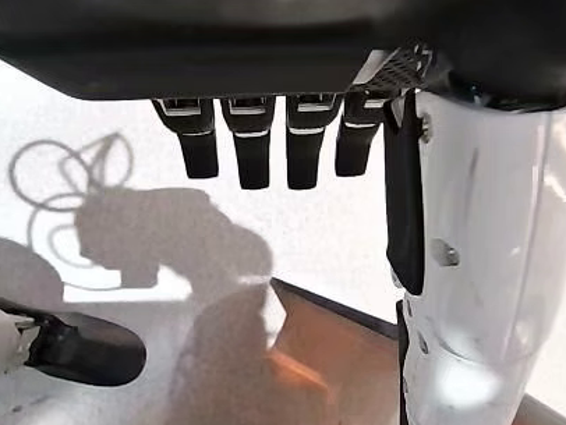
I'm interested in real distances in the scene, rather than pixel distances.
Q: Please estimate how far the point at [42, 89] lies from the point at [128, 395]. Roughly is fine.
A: About 0.34m, straight-line.
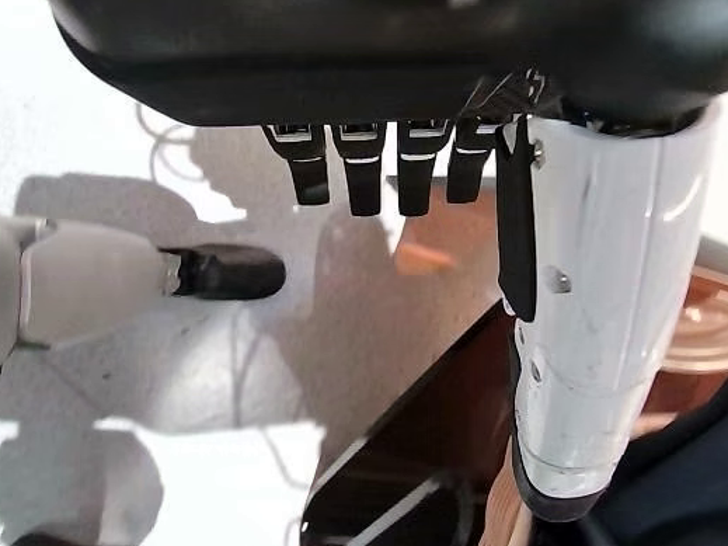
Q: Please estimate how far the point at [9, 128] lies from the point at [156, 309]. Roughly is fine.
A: About 0.22m, straight-line.
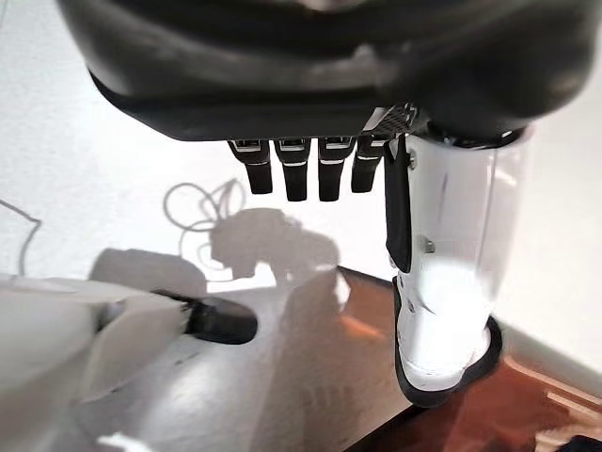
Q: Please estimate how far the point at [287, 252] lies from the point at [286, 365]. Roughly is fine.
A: About 0.18m, straight-line.
